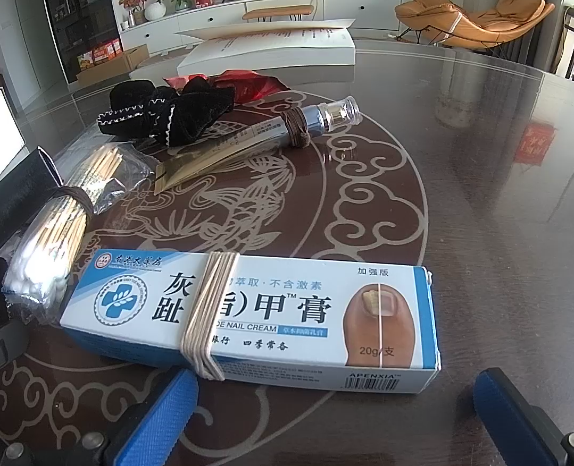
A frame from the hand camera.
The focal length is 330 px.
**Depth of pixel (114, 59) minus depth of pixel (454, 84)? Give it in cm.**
187.5 cm.

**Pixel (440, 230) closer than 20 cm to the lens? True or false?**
True.

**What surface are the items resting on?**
A dark, glossy table with a swirling pattern.

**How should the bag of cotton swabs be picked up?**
Grip it gently around the middle so the thin sticks don't bend or spill out.

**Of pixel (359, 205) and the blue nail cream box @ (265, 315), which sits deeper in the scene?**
Pixel (359, 205).

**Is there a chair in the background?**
Yes, a tan one.

